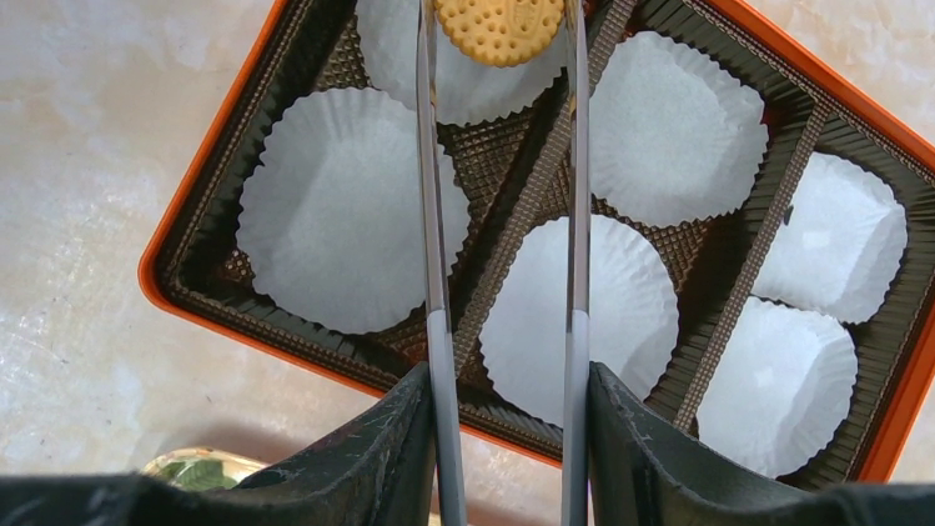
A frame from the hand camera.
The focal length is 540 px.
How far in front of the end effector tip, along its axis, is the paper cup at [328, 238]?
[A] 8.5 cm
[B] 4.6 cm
[A]
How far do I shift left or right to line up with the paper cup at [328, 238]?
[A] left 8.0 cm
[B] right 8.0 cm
[A]
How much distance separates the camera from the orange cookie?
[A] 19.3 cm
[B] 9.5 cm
[A]
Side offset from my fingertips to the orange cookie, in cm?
Left 0.6 cm.
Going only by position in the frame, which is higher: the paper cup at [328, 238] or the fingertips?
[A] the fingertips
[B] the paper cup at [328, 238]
[B]
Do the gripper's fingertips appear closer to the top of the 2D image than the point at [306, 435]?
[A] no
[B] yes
[B]
